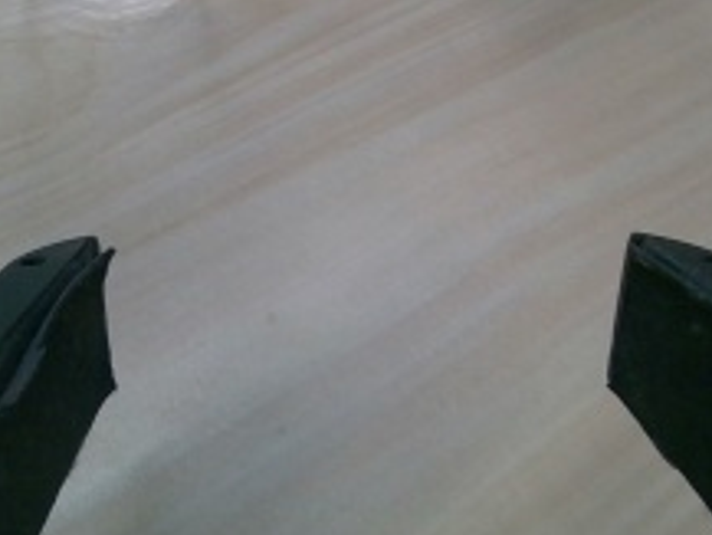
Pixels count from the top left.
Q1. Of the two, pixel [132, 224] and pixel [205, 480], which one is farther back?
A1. pixel [132, 224]

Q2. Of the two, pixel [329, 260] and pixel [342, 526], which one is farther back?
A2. pixel [329, 260]

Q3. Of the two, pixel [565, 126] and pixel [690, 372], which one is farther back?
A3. pixel [565, 126]

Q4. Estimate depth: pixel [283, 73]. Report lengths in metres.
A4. roughly 0.186 m

